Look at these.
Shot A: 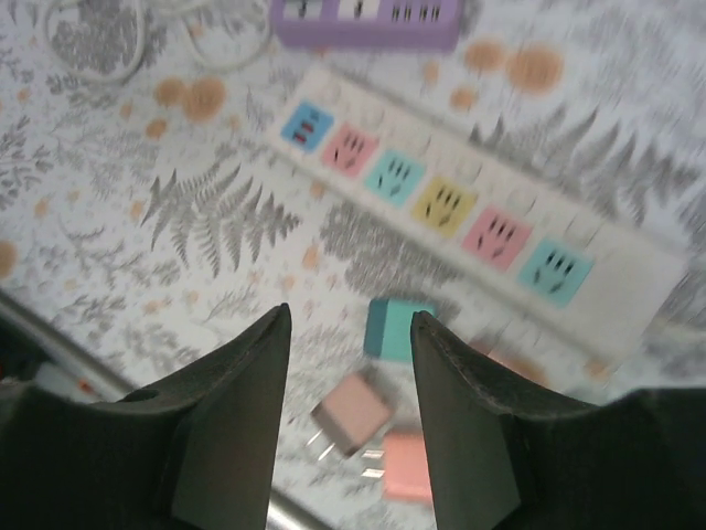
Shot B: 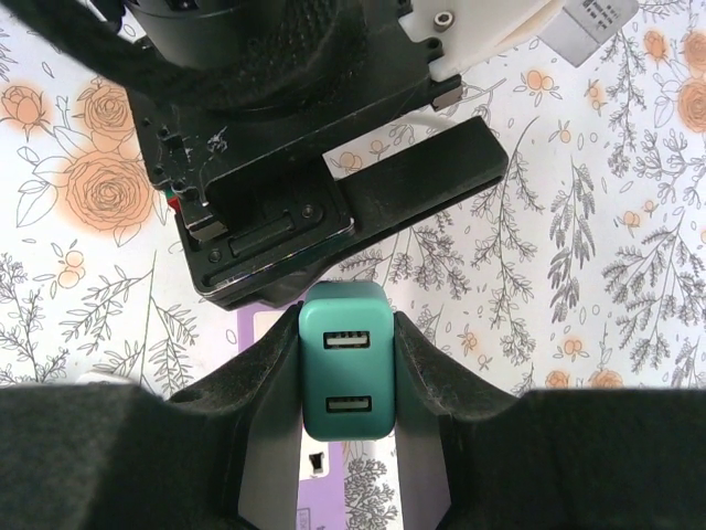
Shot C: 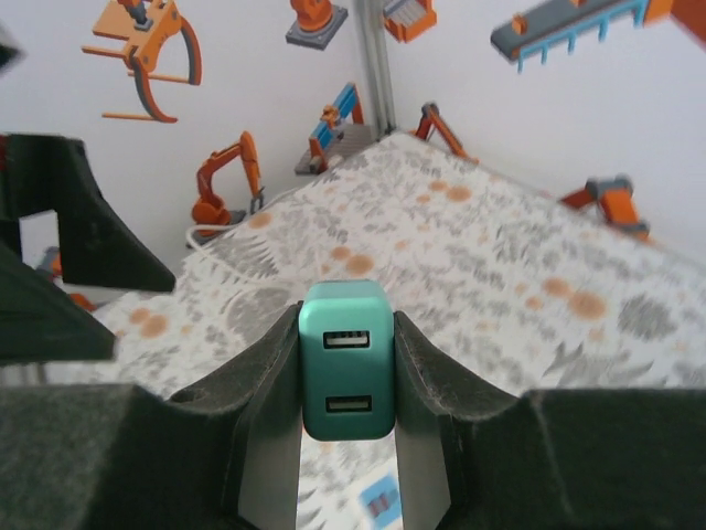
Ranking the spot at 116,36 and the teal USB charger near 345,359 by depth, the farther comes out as the spot at 116,36.
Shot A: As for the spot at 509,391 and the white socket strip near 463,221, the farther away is the white socket strip near 463,221.
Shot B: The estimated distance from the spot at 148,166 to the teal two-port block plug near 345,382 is 8.7cm.
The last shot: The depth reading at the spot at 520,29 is 56.6cm.
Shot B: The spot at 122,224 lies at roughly 22.3cm from the camera.
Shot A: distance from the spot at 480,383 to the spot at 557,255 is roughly 22.1cm
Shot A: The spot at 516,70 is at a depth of 33.7cm.
